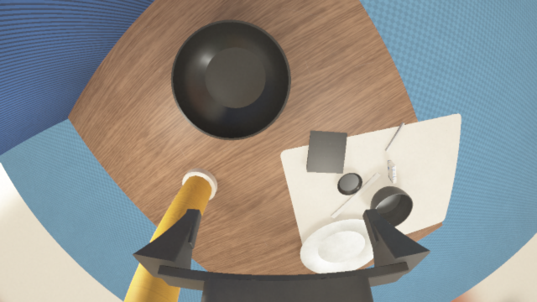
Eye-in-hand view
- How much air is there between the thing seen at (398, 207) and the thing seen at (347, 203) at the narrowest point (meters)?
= 0.03
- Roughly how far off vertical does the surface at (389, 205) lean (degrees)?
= 89
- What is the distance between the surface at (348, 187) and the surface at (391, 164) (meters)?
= 0.12
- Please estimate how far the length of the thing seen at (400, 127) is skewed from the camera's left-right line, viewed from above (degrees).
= 66
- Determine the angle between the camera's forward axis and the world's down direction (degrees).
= 24
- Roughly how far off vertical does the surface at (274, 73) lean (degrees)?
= 49
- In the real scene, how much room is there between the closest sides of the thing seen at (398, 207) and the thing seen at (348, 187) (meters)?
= 0.05
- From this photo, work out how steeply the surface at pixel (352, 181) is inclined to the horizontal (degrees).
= 0
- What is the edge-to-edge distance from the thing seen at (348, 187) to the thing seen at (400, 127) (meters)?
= 0.09
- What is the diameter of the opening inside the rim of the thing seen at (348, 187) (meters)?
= 0.06
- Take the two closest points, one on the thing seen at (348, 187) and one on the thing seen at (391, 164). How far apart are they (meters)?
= 0.07
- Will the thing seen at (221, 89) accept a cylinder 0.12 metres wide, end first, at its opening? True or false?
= true
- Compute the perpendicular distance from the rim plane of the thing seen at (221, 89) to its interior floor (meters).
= 0.06
